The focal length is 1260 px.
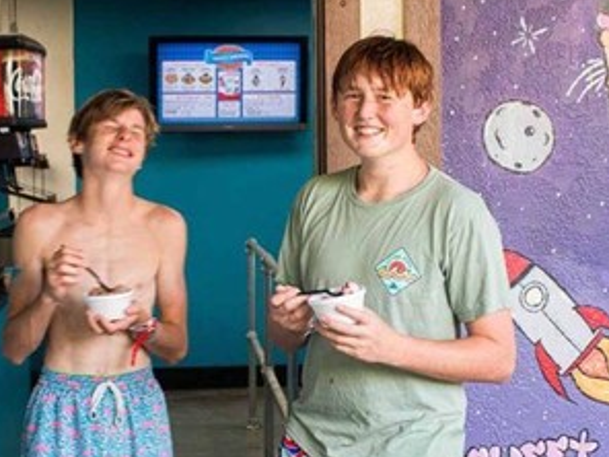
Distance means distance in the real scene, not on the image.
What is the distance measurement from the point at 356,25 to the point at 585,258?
28.2 inches

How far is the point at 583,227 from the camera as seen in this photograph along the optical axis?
9.15 ft

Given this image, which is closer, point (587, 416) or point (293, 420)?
point (293, 420)

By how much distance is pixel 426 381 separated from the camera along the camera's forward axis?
2.04 metres

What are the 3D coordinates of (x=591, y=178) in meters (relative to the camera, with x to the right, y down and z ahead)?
(0.63, -0.11, 2.78)

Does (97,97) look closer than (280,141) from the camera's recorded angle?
Yes

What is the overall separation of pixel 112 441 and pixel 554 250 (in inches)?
41.7

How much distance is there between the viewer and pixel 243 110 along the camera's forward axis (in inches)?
259

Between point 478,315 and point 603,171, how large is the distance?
887 mm

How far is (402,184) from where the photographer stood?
210 cm

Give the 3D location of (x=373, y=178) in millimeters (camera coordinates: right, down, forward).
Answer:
(115, -84, 2120)

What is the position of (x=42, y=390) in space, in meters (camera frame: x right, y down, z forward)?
(-0.51, 0.32, 2.44)

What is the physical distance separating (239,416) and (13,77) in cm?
227

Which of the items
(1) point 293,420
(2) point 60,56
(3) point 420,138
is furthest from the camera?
(2) point 60,56

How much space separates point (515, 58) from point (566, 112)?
0.16 metres

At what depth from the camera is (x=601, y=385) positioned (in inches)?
111

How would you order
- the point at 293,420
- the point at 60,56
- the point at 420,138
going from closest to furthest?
the point at 293,420 → the point at 420,138 → the point at 60,56

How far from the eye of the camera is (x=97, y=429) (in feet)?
7.86

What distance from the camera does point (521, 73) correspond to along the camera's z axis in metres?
2.74

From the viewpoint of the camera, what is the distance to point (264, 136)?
6723 millimetres

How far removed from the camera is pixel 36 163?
6124 millimetres

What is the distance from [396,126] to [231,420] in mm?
4275

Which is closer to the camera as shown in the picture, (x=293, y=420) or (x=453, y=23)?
(x=293, y=420)
